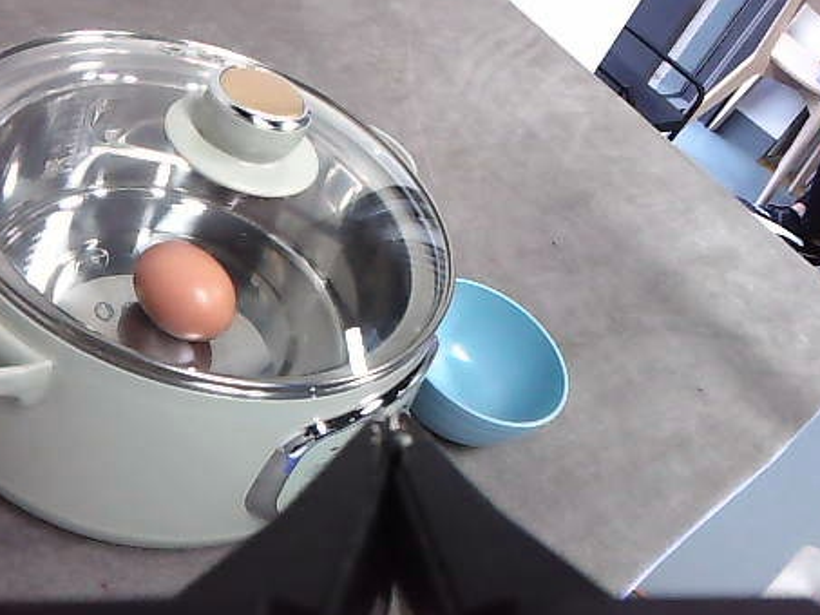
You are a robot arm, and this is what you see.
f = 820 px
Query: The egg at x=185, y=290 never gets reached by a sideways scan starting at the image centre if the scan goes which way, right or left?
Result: right
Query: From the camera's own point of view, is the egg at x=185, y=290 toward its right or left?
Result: left
